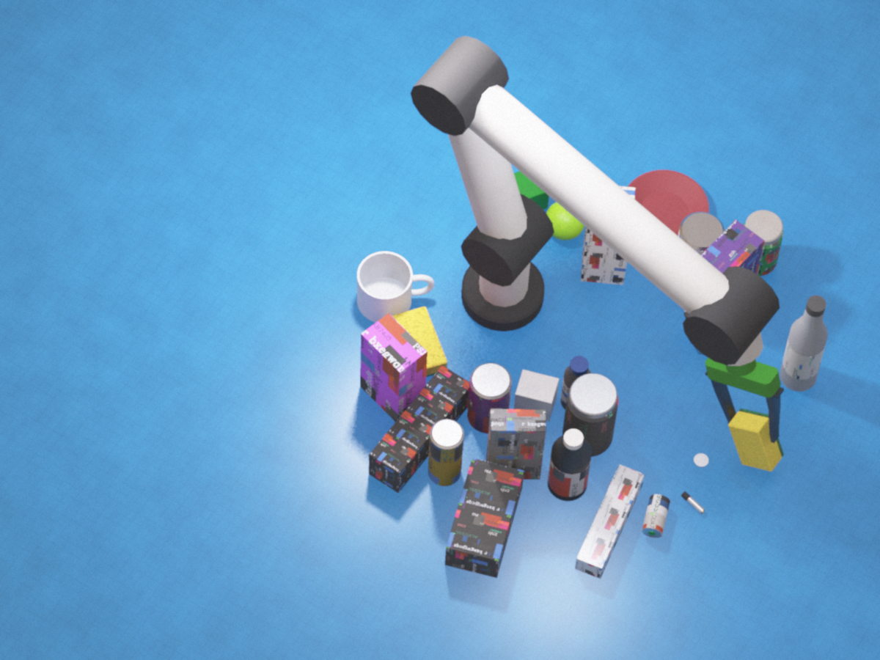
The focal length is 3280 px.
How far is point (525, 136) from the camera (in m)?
4.924
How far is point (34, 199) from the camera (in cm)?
543.9
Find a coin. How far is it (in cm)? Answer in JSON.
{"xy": [701, 460], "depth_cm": 523.0}
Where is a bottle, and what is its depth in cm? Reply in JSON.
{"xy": [569, 466], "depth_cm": 509.2}
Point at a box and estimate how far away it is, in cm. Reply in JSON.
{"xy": [517, 440], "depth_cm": 509.0}
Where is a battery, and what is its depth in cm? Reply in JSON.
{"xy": [655, 515], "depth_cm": 514.4}
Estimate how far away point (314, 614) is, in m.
5.078
